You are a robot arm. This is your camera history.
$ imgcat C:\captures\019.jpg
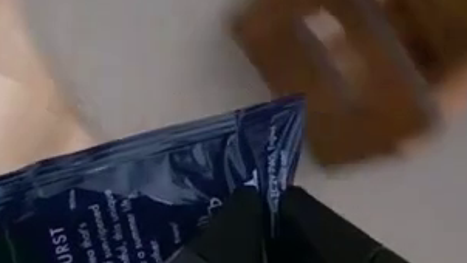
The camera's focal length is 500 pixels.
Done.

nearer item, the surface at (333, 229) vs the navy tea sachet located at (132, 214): the surface at (333, 229)
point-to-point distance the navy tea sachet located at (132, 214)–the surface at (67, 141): 8 centimetres
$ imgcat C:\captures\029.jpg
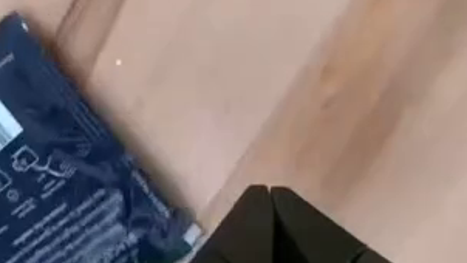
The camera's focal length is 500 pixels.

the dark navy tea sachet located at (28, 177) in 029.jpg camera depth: 13 centimetres
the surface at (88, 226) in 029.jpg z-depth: 13 centimetres
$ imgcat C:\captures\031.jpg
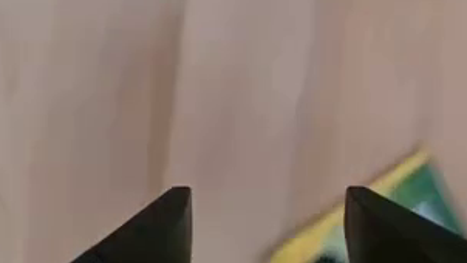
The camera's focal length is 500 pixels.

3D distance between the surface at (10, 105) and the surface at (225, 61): 8 centimetres
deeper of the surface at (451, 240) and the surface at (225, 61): the surface at (225, 61)
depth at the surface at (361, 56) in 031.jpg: 19 centimetres
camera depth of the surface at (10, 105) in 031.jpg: 17 centimetres
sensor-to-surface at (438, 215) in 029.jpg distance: 12 centimetres
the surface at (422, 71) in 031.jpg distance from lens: 19 centimetres
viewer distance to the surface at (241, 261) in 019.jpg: 7 centimetres
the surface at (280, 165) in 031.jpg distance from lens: 19 centimetres
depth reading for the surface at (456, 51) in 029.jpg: 11 centimetres
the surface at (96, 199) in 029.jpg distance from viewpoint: 13 centimetres
